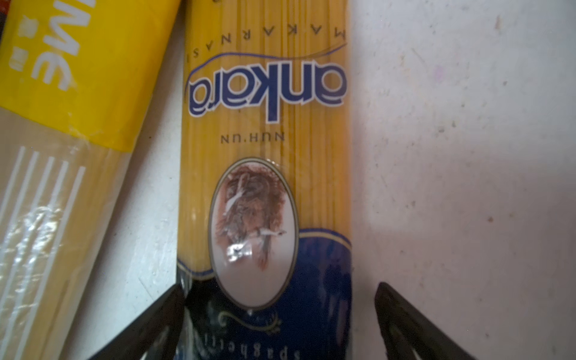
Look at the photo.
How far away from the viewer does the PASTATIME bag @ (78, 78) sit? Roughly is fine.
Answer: 9 cm
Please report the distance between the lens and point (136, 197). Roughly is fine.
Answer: 12 cm
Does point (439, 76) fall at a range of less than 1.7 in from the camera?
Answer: no
